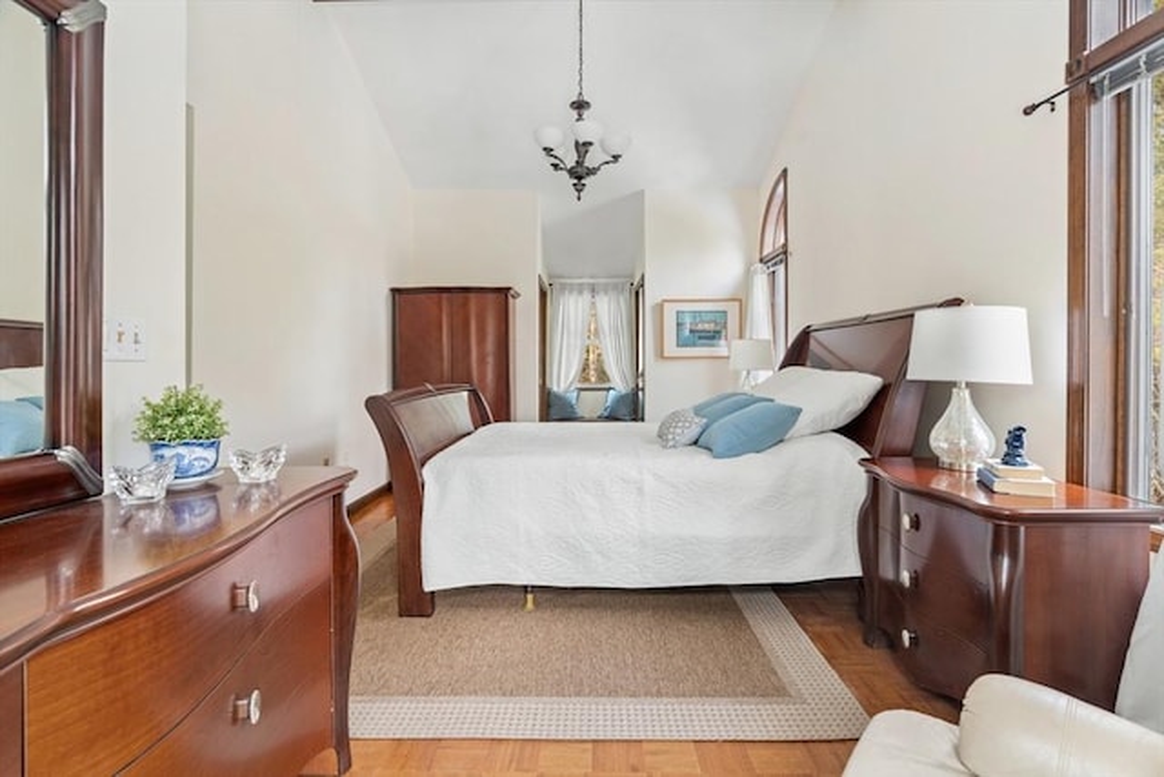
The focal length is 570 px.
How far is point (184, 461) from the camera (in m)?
1.252
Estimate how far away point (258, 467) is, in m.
1.279
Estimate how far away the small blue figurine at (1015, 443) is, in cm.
162.1
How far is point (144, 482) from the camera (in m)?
1.078
